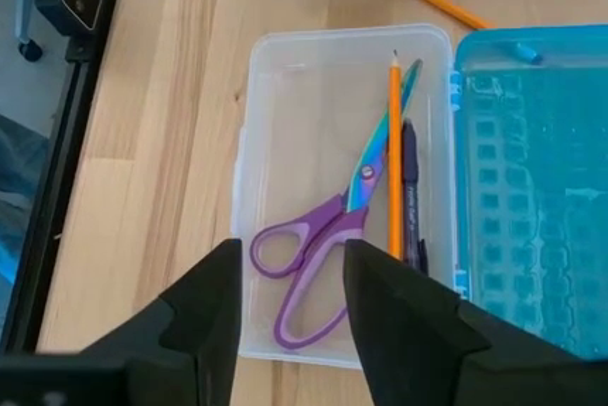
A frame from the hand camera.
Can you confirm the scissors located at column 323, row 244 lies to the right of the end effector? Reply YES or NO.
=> YES.
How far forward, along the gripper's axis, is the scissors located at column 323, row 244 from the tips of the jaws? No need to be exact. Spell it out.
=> Seventeen centimetres.
